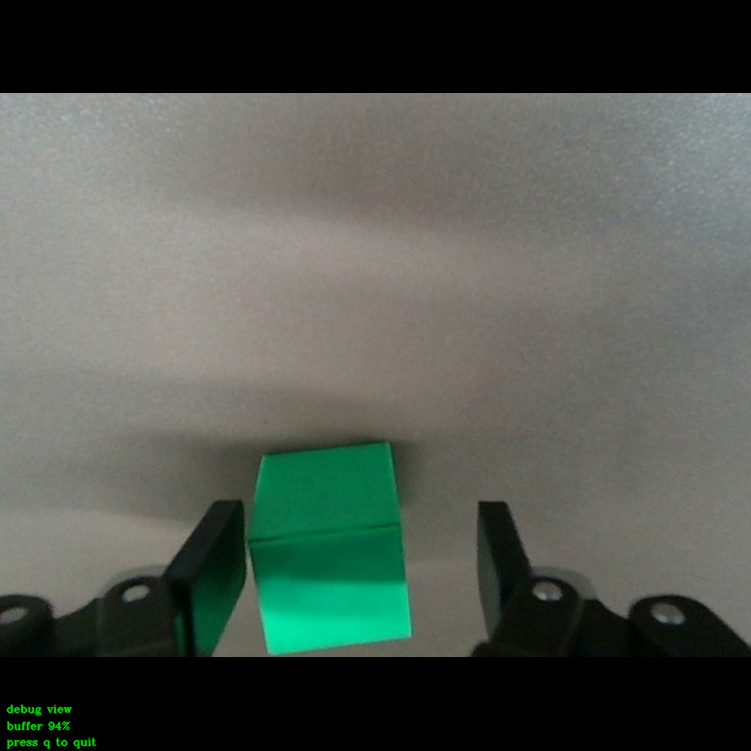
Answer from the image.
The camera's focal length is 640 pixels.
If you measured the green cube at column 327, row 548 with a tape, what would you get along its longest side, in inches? Around 1.8 inches long.
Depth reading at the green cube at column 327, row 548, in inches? Around 5.3 inches.
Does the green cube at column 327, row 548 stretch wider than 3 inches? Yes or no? No
